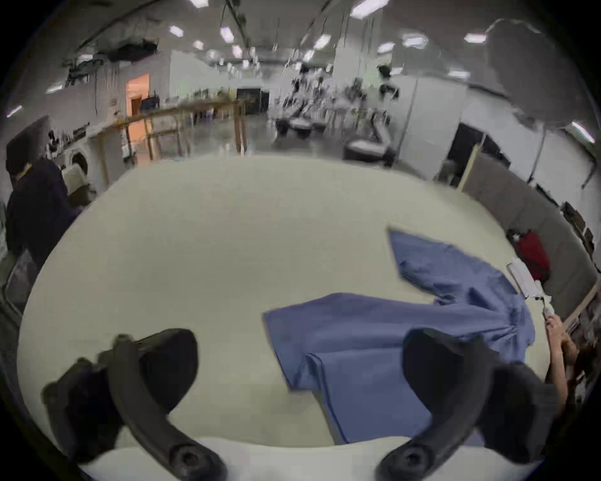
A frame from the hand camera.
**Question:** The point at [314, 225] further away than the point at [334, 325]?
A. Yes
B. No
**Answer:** A.

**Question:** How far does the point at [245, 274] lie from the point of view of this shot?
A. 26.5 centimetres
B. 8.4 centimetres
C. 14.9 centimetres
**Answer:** A.

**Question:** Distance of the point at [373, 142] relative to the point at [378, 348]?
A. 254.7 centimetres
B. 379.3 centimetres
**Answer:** A.

